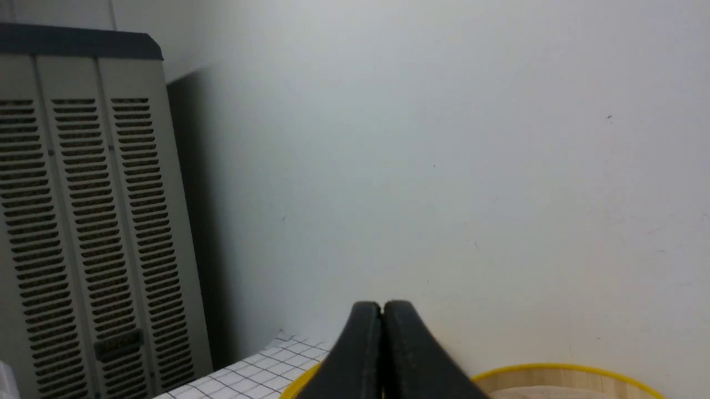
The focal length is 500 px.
The z-distance from the camera to the spot at pixel column 358, row 290 is 30.1 in.
The spot at pixel column 694, row 364 lies at roughly 17.9 in from the camera.
Between the spot at pixel column 709, row 189 and the spot at pixel column 401, row 291, the lens is nearest to the spot at pixel column 709, row 189.
